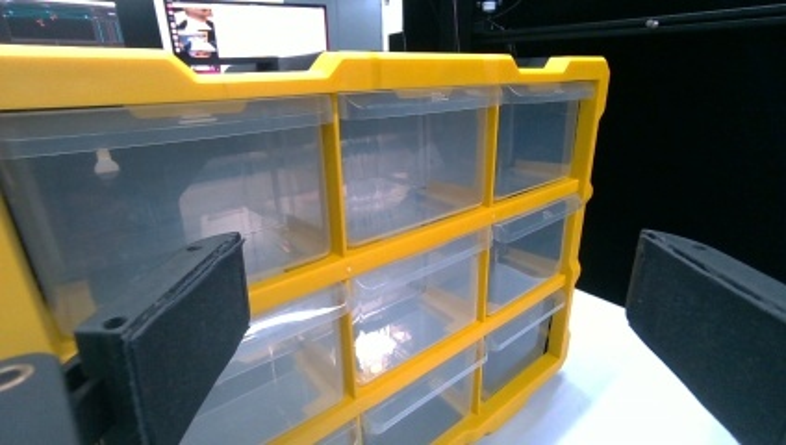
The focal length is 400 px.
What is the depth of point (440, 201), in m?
0.255
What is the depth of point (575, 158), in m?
0.350
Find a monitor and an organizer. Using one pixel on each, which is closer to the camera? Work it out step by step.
Monitor: at (225, 34), depth ≈ 148.5 cm
Organizer: at (392, 167), depth ≈ 22.2 cm
Comparison: 22.2 < 148.5
Closer to the camera: organizer
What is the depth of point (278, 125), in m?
0.164
